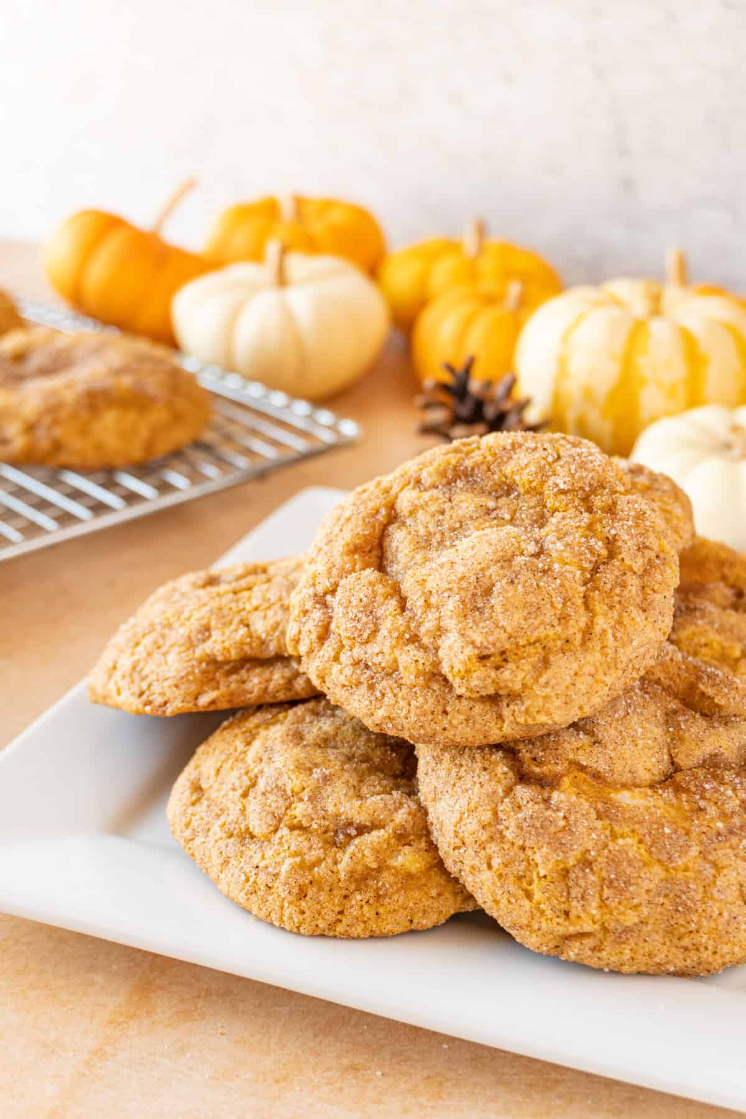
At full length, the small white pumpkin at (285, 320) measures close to 7.9 centimetres.
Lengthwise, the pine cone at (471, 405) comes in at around 4.4 centimetres.
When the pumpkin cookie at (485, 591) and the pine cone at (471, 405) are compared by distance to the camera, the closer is the pumpkin cookie.
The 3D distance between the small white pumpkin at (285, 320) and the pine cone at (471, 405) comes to 8.5 centimetres.
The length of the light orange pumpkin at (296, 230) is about 6.9 centimetres.
